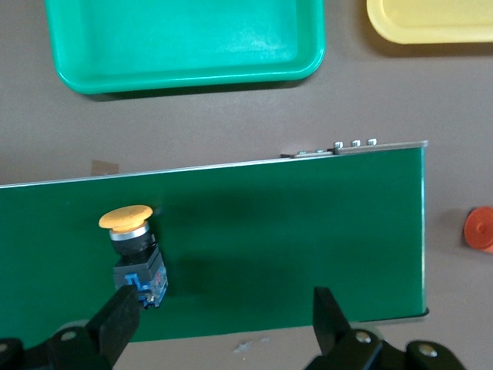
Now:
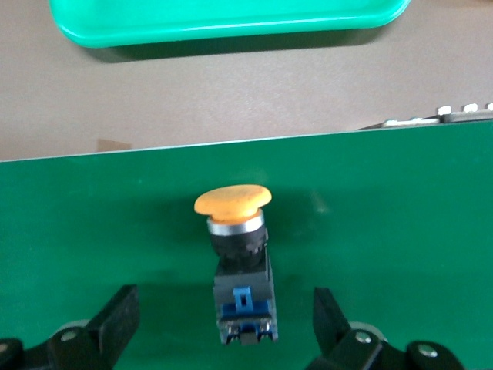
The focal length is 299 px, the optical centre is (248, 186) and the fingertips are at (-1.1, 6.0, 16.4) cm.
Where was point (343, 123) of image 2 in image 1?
[280, 146]
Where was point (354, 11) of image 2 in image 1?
[283, 67]
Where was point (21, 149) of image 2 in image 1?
[29, 167]
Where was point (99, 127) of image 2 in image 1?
[92, 151]
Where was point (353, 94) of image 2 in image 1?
[287, 124]
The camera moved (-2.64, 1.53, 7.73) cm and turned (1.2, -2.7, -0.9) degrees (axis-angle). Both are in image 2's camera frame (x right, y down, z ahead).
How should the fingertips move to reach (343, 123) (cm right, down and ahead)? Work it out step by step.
Same point in image 1: (280, 146)
Lens distortion: small
Without the rotation = (280, 146) rotated by (-1.2, 2.7, 0.9) degrees = (295, 153)
Disparity in x = 295 - 343 = -48 px
Pixels from centre = 295 - 248 = 47 px
Depth = (focal length * move right - pixels from centre * move ahead) / disparity = (299 * (-2.64) - 47 * 7.73) / (-48) = (-789.36 - 363.31) / (-48) = -1152.67 / (-48) = 24.0 cm
Right of the camera = (x - centre x) * depth / focal length = (343 - 248) * 24.0 / 299 = 7.6 cm
Down from the camera = (y - centre y) * depth / focal length = (123 - 186) * 24.0 / 299 = -5.1 cm
From the fingertips = (right, down, depth) - fingertips = (7.6, -5.1, 24.0) - (-1.1, 6.0, 16.4) = (8.7, -11.1, 7.6) cm
Between the fingers? no
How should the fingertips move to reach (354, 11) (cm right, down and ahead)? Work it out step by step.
Same point in image 1: (283, 67)
Lens distortion: small
Without the rotation = (283, 67) rotated by (-1.2, 2.7, 0.9) degrees = (299, 74)
Disparity in y = 74 - 11 = 63 px
Pixels from centre = 74 - 186 = -112 px
Depth = (focal length * move down - pixels from centre * move ahead) / disparity = (299 * 1.53 - (-112) * 7.73) / 63 = (457.47 - (-865.76)) / 63 = 1323.23 / 63 = 21.0 cm
Right of the camera = (x - centre x) * depth / focal length = (354 - 248) * 21.0 / 299 = 7.4 cm
Down from the camera = (y - centre y) * depth / focal length = (11 - 186) * 21.0 / 299 = -12.3 cm
From the fingertips = (right, down, depth) - fingertips = (7.4, -12.3, 21.0) - (-1.1, 6.0, 16.4) = (8.5, -18.3, 4.6) cm
Between the fingers? no
